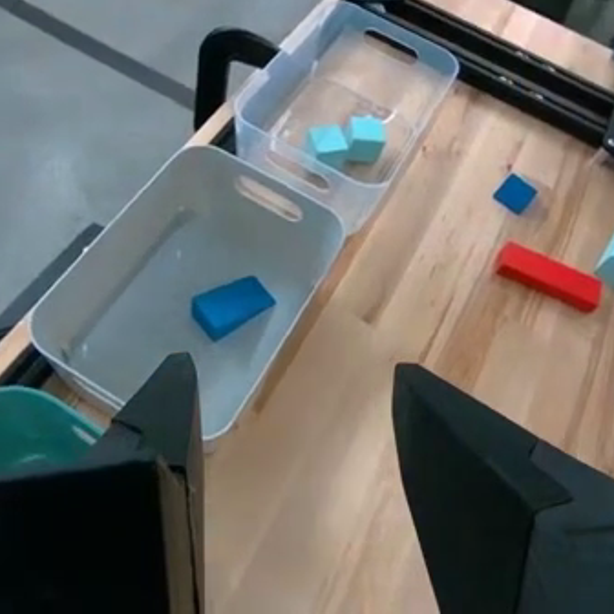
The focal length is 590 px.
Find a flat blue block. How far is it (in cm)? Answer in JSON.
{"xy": [231, 307], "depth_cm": 44.2}
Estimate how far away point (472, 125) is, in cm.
61.1
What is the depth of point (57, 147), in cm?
154.9
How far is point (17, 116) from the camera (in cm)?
158.3
